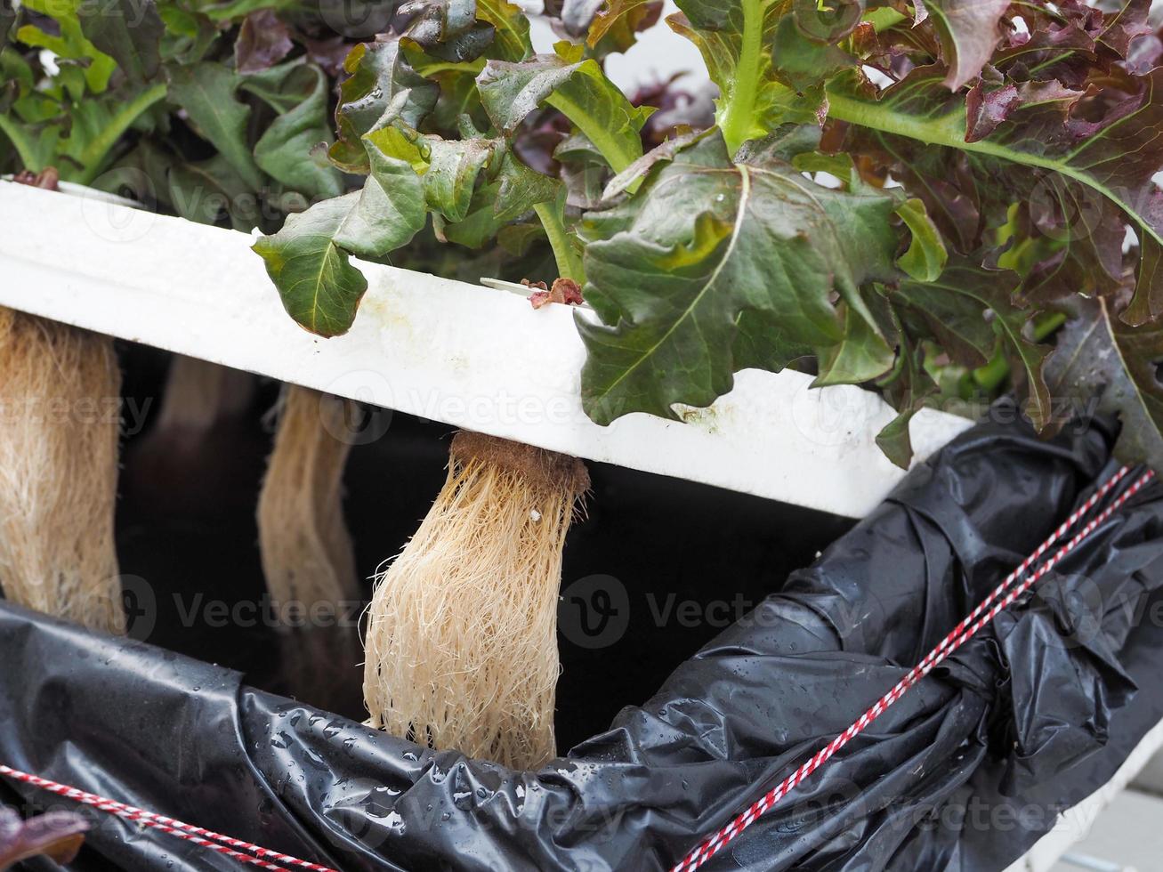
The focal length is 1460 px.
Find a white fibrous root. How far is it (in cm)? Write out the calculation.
Position in the image: (478, 607)
Edges: (443, 749), (513, 444)
Size in the image = sqrt((513 - 443)**2 + (749 - 444)**2) = 313 px
Real size ~ 11.4 cm
Depth = focal length * real size / size in the image = 1460 * 11.4 / 313 = 53.2 cm
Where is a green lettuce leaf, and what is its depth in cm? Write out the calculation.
Position in the image: (720, 275)
Edges: (585, 342), (878, 193)
Size in the image = sqrt((878 - 585)**2 + (342 - 193)**2) = 329 px
Real size ~ 10.2 cm
Depth = focal length * real size / size in the image = 1460 * 10.2 / 329 = 45.3 cm
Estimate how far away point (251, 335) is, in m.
0.545
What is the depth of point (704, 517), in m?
0.720
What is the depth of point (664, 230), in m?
0.445
